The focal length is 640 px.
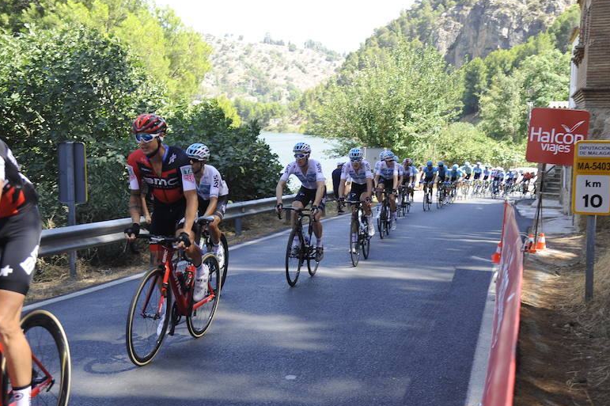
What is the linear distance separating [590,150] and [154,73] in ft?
98.3

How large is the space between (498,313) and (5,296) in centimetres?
435

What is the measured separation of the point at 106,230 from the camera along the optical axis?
31.3 ft

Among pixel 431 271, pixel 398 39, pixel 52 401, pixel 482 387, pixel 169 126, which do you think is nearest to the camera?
pixel 52 401

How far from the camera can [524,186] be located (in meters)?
45.4

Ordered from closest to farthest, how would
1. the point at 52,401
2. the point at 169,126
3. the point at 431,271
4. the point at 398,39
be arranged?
the point at 52,401 < the point at 431,271 < the point at 169,126 < the point at 398,39

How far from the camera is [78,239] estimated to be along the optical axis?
889 centimetres

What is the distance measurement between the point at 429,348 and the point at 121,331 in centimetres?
299

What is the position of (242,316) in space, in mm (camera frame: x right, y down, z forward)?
(-695, 1256, 7178)

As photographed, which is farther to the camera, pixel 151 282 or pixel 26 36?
pixel 26 36

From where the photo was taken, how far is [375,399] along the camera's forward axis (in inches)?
187

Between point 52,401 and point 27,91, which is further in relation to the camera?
point 27,91

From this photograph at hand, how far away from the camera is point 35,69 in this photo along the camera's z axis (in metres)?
17.5

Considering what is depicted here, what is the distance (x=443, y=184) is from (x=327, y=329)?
21629mm

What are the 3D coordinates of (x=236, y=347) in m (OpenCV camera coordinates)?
(-0.63, 1.34, 5.98)

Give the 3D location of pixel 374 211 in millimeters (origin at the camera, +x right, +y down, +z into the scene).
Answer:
(1912, 238, 17737)

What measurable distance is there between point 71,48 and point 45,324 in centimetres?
1549

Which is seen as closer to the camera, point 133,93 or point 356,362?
point 356,362

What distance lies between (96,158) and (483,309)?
31.4ft

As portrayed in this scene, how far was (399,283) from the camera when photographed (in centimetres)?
931

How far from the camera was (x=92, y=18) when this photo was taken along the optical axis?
33.5m

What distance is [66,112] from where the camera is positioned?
56.3 feet

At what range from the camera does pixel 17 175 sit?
358 centimetres
